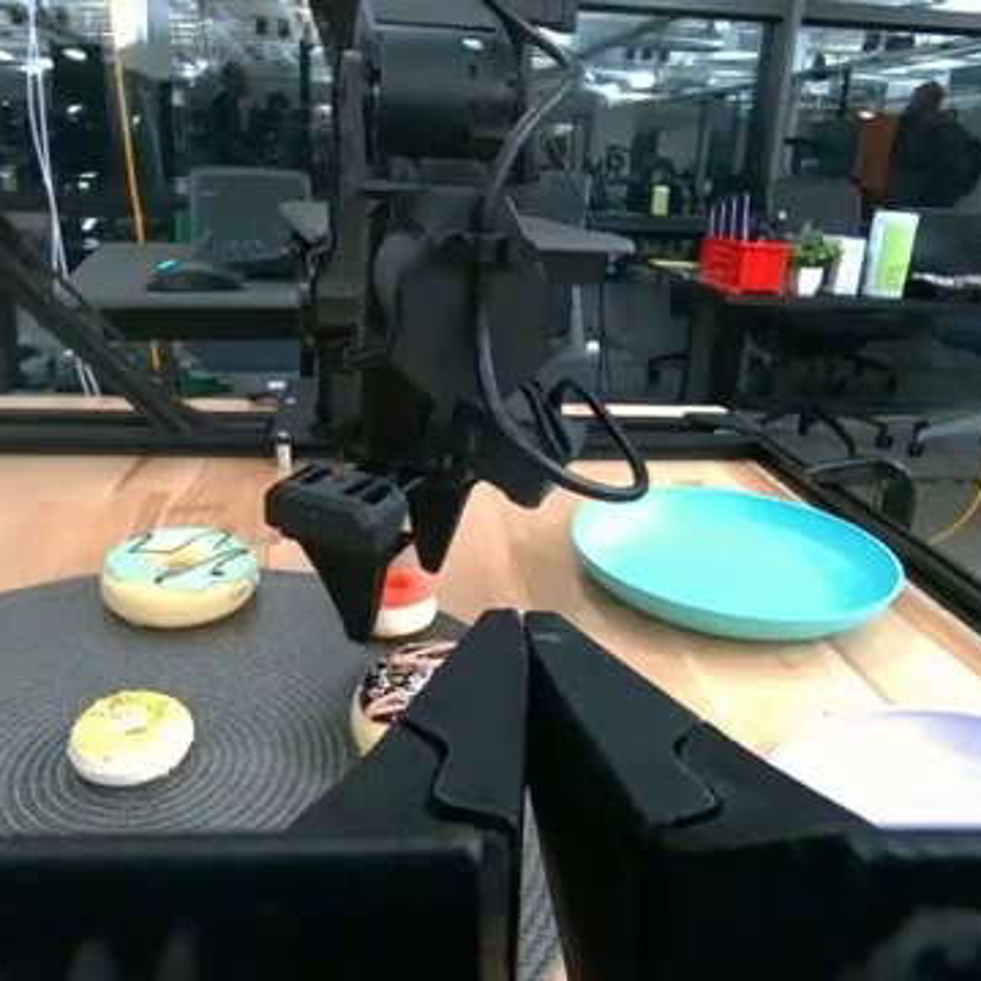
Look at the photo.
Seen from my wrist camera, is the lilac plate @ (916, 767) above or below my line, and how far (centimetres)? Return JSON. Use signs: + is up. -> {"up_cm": -18.9}
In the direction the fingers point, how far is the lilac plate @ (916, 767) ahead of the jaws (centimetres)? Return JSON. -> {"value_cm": 22.0}
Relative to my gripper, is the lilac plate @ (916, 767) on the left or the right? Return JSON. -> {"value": "right"}
